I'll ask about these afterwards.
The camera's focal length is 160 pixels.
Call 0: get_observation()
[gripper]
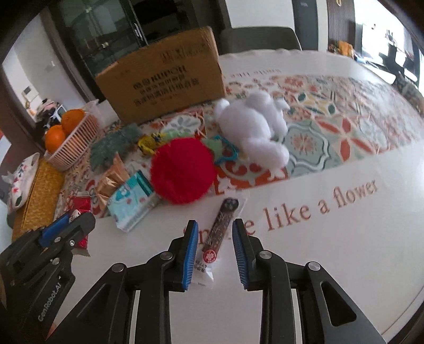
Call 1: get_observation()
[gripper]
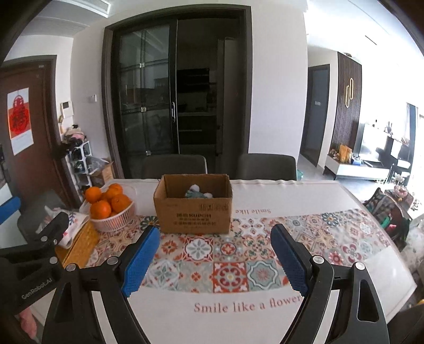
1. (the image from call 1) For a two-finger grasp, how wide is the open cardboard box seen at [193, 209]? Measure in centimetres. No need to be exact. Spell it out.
twenty-three centimetres
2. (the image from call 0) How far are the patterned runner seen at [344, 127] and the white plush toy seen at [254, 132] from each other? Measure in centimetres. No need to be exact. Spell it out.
nineteen centimetres
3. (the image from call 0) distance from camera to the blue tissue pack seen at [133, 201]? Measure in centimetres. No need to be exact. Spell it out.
eighteen centimetres
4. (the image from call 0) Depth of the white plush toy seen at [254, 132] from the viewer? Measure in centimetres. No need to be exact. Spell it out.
eighteen centimetres
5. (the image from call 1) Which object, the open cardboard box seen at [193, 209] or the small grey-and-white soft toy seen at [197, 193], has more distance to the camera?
the small grey-and-white soft toy
